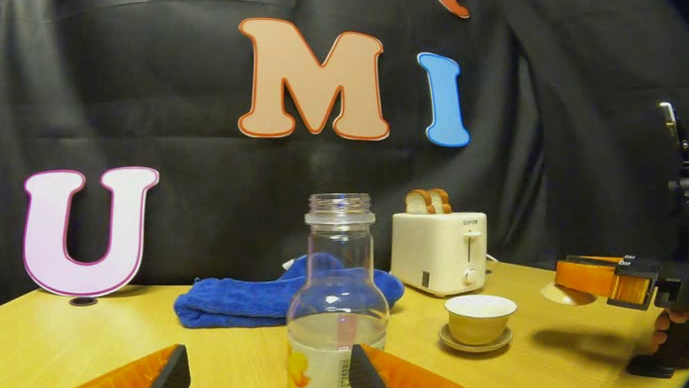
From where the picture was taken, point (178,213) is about 0.599 metres away.
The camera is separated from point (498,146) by 0.949 metres.
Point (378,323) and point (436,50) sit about 0.968 metres from each other.
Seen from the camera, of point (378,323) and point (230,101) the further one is point (230,101).
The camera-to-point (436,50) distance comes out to 0.878 metres.
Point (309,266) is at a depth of 0.168 metres.
